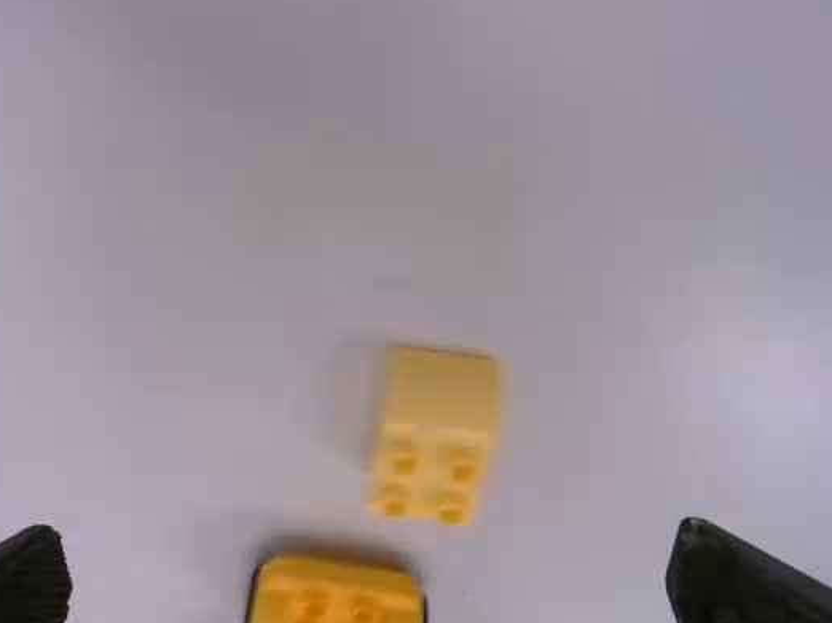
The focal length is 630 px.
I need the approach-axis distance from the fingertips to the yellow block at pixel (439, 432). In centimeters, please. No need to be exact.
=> 7 cm.
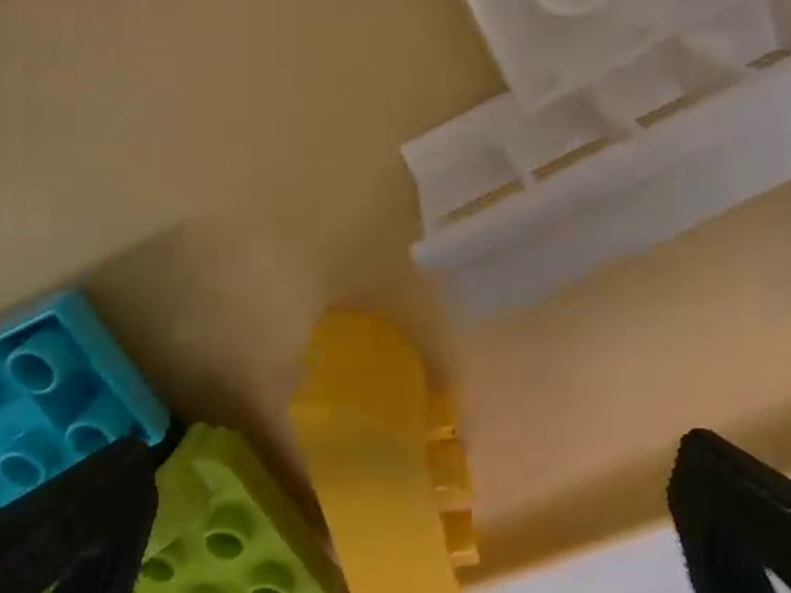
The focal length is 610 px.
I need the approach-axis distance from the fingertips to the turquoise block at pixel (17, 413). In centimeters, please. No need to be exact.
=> 2 cm.
